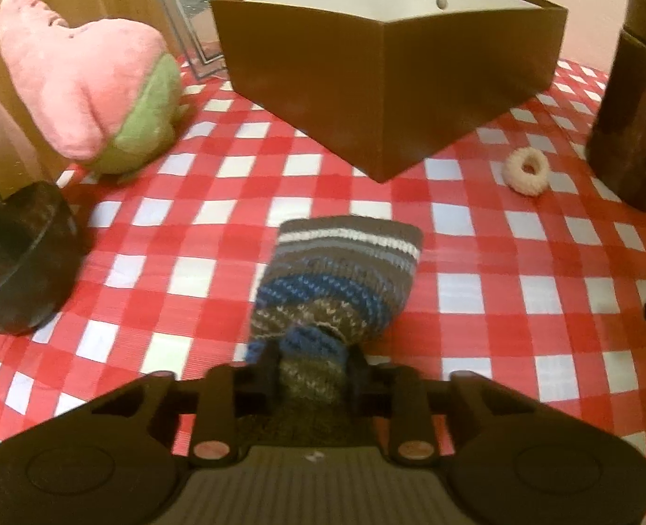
**Can you tell me whether the brown box at (394,77) or point (103,490) is closer to the camera?
A: point (103,490)
B: the brown box at (394,77)**
A

**Which object lies further away from the lens, point (552,351) or point (451,55)?
A: point (552,351)
B: point (451,55)**
B

**How far does the camera sit from point (501,286)?
A: 0.186 metres
B: 0.298 metres**
A

**Estimate how far from the lens point (379,123) is.
A: 0.205 metres
B: 0.085 metres
C: 0.055 metres
D: 0.132 metres**
A

**point (82,280) or point (123,410) nearer to camera
A: point (123,410)
B: point (82,280)**
A

**From point (501,286), how far is the brown box at (394,77)?
A: 0.259 metres
B: 0.934 metres
C: 0.492 metres
D: 0.136 metres**
D

